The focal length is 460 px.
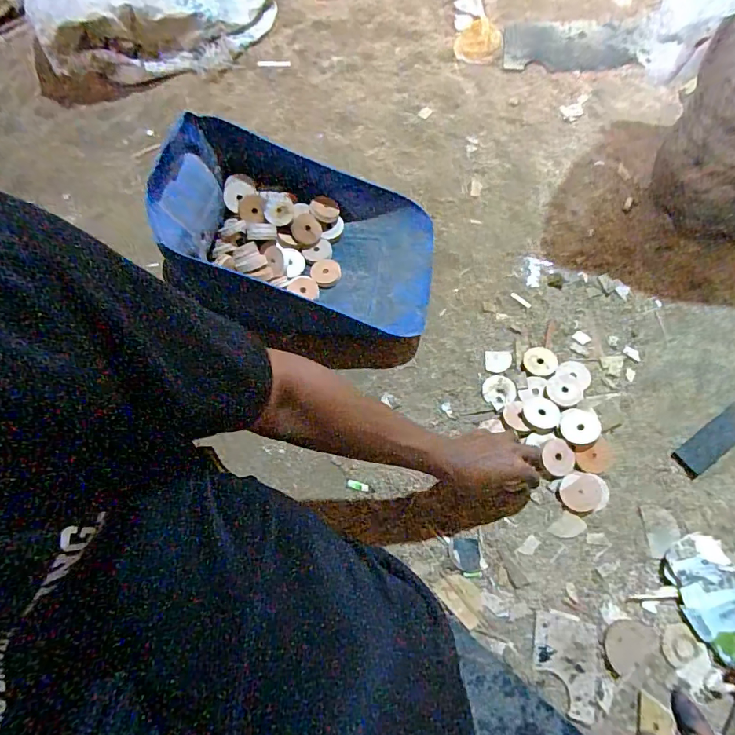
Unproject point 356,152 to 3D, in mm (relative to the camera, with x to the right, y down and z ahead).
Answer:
(-23, -432, 920)

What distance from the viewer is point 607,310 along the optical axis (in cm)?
76.0

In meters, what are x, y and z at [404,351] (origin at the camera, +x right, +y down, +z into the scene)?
(0.058, -0.026, 0.730)

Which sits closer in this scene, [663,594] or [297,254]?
[663,594]

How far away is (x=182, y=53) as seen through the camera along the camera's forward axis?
3.115ft

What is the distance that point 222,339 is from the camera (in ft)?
1.13

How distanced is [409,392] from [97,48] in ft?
3.03

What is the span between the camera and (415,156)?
0.92 m

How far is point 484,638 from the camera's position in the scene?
1.890 ft

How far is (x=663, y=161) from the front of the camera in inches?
29.66

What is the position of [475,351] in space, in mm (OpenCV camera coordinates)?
(175, -26, 743)

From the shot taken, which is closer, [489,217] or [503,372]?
[503,372]

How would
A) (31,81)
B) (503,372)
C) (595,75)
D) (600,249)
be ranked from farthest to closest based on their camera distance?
(31,81) → (595,75) → (600,249) → (503,372)

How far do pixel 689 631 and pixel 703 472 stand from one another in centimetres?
20.2

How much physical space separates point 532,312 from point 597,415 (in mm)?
202

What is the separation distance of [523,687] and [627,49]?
120.8cm

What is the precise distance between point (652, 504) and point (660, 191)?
0.52 m

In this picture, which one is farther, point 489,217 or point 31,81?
point 31,81

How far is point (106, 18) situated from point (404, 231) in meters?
0.69

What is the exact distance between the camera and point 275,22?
39.97 inches

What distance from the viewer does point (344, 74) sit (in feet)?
3.24

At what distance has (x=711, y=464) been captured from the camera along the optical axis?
627 mm

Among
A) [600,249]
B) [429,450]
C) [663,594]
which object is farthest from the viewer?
[600,249]
